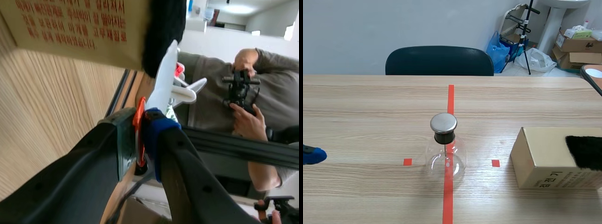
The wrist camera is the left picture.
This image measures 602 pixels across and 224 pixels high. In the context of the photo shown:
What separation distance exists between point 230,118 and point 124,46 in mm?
859

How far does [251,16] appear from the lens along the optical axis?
232.4 centimetres

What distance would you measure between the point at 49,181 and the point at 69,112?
216 mm

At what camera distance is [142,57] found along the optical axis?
141 millimetres

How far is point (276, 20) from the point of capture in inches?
90.10

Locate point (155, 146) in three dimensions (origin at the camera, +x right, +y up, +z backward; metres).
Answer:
(0.003, -0.014, -0.094)

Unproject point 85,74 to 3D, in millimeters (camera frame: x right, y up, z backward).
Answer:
(-80, 48, -292)

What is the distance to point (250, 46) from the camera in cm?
233.2

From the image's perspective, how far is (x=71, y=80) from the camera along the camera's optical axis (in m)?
0.26

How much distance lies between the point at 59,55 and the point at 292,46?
2.66 m

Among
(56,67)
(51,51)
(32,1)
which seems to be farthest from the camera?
(56,67)

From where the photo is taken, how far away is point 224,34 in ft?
7.73

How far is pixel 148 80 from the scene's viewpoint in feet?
2.04

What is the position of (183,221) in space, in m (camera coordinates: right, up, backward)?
(0.010, -0.033, -0.067)

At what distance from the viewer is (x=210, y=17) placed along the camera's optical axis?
2.37 m

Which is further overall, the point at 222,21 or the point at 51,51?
the point at 222,21

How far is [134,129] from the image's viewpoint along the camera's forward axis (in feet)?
0.35

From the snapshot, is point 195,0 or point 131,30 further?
point 195,0

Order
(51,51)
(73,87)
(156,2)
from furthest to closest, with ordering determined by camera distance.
1. (73,87)
2. (51,51)
3. (156,2)

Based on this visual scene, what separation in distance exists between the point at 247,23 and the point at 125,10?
2.66 metres

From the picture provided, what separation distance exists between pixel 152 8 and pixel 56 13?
2.39 inches

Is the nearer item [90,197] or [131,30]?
[90,197]

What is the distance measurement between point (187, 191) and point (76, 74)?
23.6 centimetres
